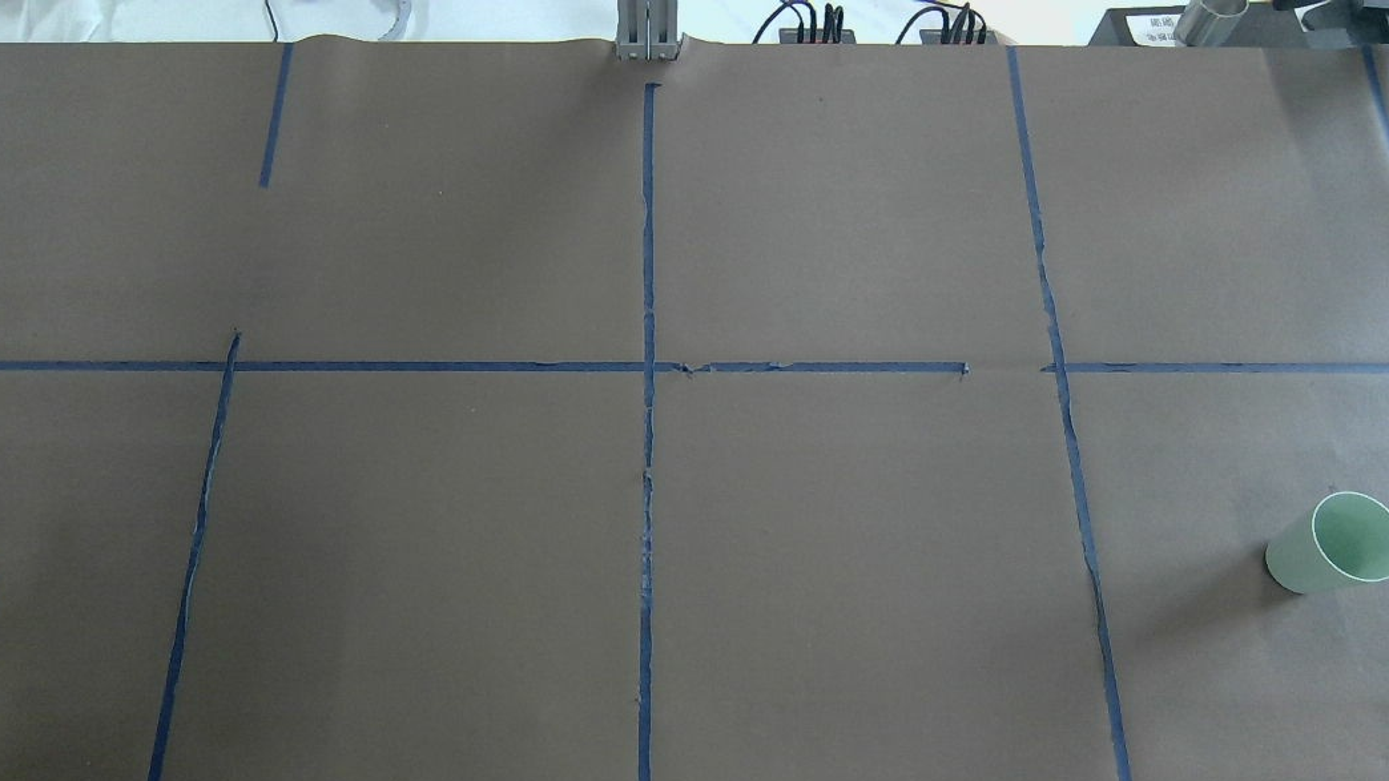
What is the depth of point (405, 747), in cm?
77.0
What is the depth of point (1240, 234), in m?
0.959
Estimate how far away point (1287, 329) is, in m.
0.924
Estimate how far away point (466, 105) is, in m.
1.013
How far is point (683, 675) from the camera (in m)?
0.796
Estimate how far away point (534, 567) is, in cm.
82.8
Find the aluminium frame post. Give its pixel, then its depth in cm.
(645, 29), 98.9 cm
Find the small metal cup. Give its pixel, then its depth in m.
(1198, 25), 1.077 m
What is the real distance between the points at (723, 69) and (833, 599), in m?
0.602
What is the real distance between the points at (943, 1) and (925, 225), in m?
0.406
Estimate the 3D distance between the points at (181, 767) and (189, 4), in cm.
97.8
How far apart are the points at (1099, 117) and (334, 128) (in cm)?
82.4
